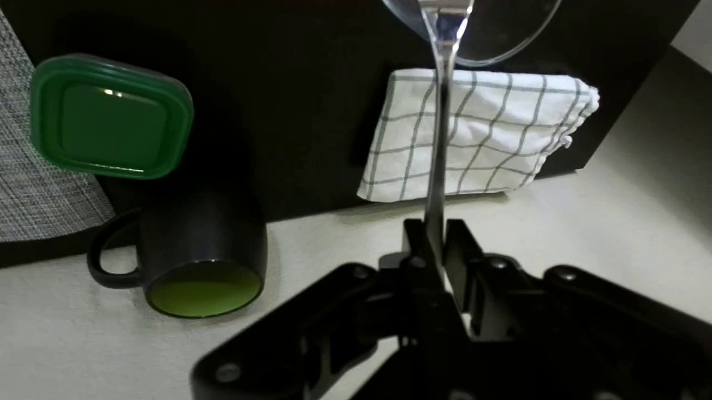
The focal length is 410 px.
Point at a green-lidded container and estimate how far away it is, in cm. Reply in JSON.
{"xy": [112, 109], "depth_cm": 26.3}
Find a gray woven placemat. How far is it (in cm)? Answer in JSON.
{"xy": [55, 204], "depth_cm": 34.0}
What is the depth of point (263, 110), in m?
0.339
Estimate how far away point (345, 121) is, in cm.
37.2
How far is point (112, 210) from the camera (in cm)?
36.7
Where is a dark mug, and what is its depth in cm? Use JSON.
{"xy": [201, 243], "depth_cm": 30.2}
